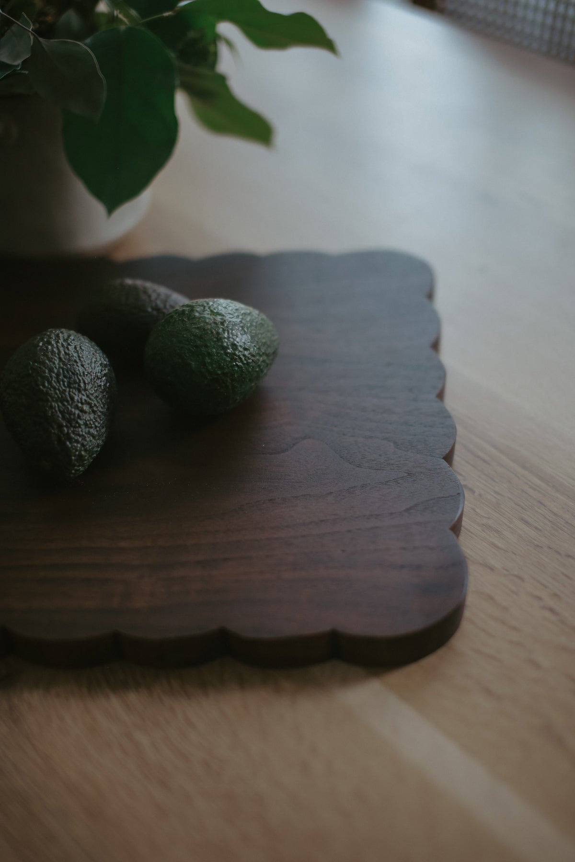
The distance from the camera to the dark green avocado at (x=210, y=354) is 29in.
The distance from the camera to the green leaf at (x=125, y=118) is 31in.
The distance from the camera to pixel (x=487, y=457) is 30in.
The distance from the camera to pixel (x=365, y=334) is 33in.
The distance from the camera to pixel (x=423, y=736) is 25in.
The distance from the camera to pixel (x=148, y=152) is 32in.
